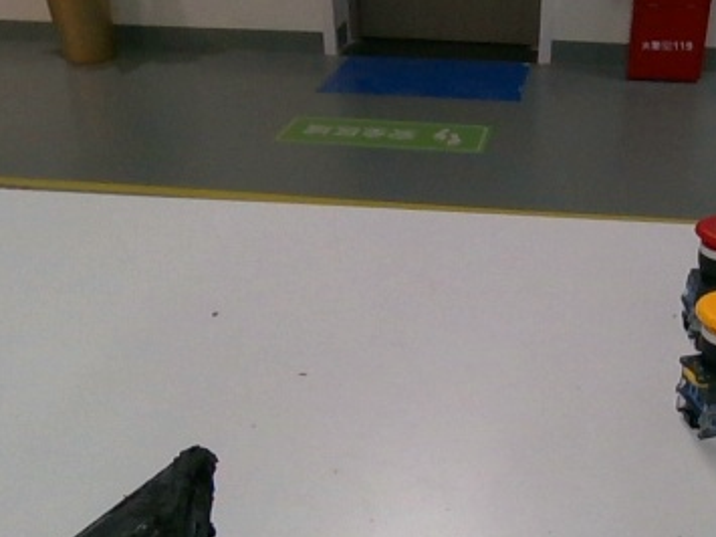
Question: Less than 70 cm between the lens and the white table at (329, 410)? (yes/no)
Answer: yes

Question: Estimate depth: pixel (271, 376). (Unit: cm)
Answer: Roughly 49.3 cm.

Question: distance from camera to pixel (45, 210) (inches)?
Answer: I'd say 28.6 in.

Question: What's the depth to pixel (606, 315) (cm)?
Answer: 52.1 cm, roughly.

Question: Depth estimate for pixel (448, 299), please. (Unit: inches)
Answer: It's 21.8 in away.

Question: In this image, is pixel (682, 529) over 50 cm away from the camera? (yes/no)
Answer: no

